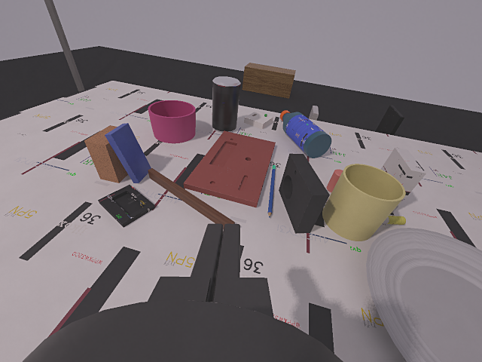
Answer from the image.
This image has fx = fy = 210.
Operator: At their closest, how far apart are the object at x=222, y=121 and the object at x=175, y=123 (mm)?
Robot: 46
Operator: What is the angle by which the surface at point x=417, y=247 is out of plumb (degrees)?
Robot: 64
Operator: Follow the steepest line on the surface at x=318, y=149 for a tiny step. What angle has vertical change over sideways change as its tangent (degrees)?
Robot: 90
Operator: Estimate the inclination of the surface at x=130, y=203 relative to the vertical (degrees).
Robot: 89
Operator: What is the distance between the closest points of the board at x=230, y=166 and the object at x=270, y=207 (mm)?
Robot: 8
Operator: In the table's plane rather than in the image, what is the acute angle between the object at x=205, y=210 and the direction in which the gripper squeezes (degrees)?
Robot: 36
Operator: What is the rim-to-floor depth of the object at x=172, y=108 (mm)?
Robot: 56
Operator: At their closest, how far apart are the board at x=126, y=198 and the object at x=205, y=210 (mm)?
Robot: 37
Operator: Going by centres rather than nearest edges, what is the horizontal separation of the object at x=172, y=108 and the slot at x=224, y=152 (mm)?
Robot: 155
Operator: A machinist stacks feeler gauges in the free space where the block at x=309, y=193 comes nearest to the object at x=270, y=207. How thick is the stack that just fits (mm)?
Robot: 9
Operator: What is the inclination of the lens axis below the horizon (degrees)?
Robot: 40
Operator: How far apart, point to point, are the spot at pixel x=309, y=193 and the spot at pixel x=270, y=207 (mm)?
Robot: 89
